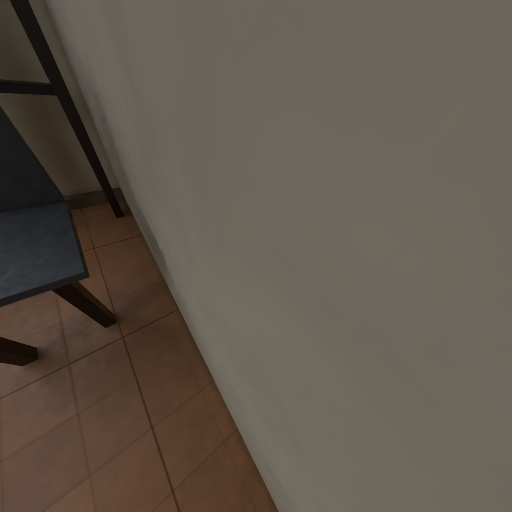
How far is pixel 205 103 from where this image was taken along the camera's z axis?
0.165 m

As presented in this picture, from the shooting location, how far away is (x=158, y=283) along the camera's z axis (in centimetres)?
160.8

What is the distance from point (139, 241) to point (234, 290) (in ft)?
6.248

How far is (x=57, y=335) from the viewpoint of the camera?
4.087ft

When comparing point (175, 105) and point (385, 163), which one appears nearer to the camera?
point (385, 163)

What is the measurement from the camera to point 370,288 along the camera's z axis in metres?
0.103

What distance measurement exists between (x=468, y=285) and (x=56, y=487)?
1737 millimetres

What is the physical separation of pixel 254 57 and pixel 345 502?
1.528 ft

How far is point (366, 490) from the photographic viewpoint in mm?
185

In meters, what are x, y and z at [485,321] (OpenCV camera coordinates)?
(0.087, 0.025, 0.070)

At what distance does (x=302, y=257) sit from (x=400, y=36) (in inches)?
4.20

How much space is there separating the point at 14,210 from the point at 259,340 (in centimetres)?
118.5

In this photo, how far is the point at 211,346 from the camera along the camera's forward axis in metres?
0.739

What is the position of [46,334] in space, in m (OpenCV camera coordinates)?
(-1.399, 0.524, 1.236)

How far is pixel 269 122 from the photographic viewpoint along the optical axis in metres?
0.117

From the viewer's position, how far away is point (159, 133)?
0.297m

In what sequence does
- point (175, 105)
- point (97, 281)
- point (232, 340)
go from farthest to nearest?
1. point (97, 281)
2. point (232, 340)
3. point (175, 105)

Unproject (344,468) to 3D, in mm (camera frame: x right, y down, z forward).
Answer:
(98, 236, 206)

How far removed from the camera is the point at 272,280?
183mm

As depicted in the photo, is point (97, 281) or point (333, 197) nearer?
point (333, 197)

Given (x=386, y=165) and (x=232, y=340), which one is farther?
(x=232, y=340)

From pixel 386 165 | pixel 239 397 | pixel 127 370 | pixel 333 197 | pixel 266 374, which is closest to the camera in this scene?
pixel 386 165

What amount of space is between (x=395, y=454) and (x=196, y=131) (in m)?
0.327
